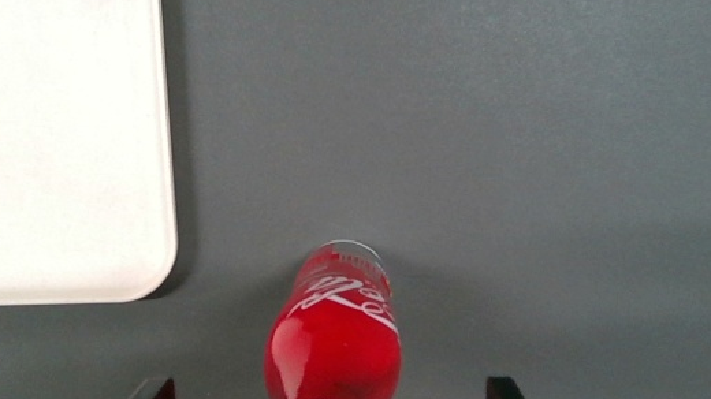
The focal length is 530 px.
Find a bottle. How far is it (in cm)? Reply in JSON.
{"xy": [331, 369], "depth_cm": 16.3}
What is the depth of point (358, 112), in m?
0.29
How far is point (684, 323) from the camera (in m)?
0.31
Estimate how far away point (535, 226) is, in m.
0.30
